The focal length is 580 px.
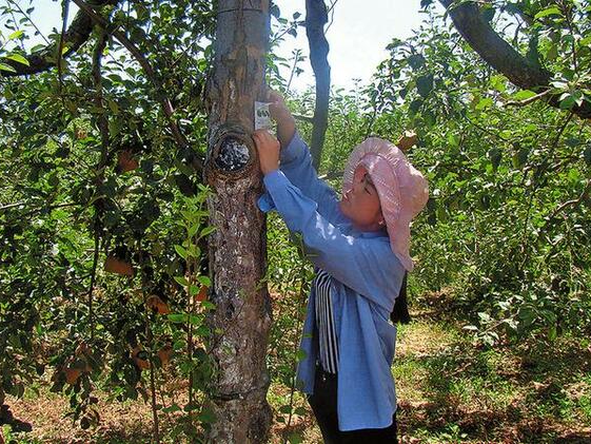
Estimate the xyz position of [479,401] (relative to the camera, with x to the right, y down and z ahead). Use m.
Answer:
(1.45, 1.41, 4.57)

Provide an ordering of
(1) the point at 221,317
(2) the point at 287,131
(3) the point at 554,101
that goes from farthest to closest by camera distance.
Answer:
(3) the point at 554,101 > (2) the point at 287,131 > (1) the point at 221,317

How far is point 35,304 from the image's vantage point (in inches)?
95.5

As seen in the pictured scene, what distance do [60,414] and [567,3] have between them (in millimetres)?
4451

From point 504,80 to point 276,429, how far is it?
9.12ft

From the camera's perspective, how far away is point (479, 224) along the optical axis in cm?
421

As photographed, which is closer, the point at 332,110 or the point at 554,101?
the point at 554,101

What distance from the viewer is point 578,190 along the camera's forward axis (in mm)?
3126

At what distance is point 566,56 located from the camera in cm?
272

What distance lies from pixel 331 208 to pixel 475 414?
2.90 meters

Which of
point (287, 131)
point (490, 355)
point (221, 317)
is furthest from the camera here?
point (490, 355)

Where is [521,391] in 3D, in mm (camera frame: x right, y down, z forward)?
(1843, 1381, 4728)

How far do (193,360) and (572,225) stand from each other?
2.31 metres

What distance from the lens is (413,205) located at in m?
1.83

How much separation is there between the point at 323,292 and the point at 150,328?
0.86 m

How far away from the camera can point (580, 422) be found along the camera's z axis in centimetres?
410

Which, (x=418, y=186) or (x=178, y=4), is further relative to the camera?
(x=178, y=4)

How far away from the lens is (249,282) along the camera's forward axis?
1566 millimetres

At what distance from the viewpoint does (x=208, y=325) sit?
160 cm

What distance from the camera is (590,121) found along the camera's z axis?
3.82 meters

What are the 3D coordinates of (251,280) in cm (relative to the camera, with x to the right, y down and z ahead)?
(-12, 16, 157)

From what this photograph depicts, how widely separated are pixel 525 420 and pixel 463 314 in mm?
2920
